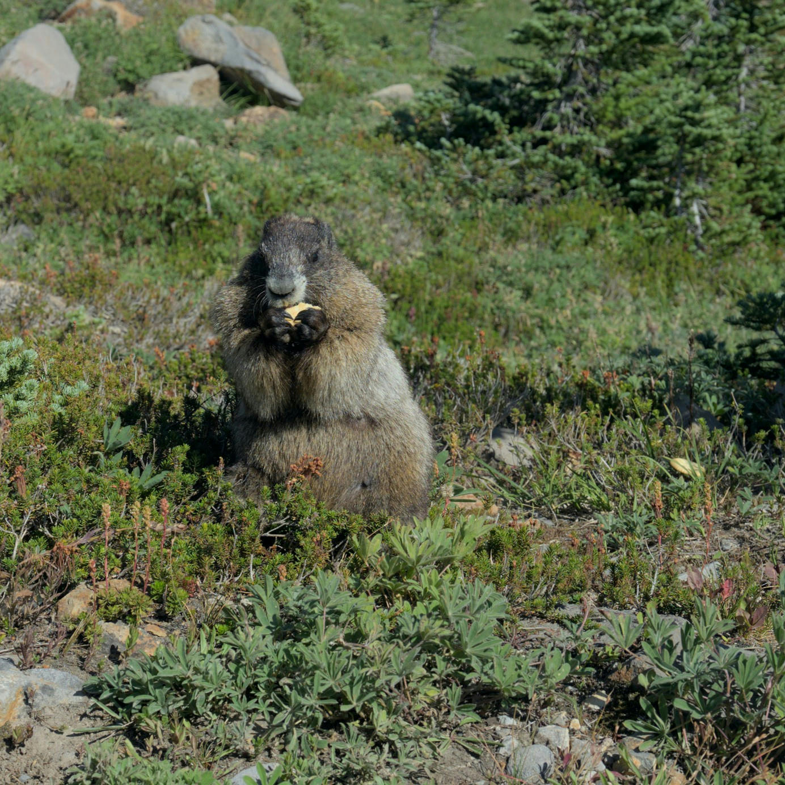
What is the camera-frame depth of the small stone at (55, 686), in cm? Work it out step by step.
Opposite edges: (26, 694), (85, 694)
Actual span parallel to the image plane: about 23.2 cm
Span in the image = 85 - 26 = 59 px
Focal length: about 960 px
Depth = focal length * actual span / span in the image = 960 * 23.2 / 59 = 377.5 cm
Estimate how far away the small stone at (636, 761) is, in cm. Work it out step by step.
Opposite edges: (611, 765), (655, 767)
Actual span parallel to the image plane: about 15.9 cm
Span in the image = sqrt((655 - 611)^2 + (767 - 765)^2) = 44 px
Depth = focal length * actual span / span in the image = 960 * 15.9 / 44 = 346.9 cm
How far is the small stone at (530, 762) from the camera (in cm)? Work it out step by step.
Opposite edges: (506, 764), (554, 764)
Actual span parallel to the image plane: about 17.7 cm
Span in the image = 554 - 506 = 48 px
Depth = focal length * actual span / span in the image = 960 * 17.7 / 48 = 354.0 cm
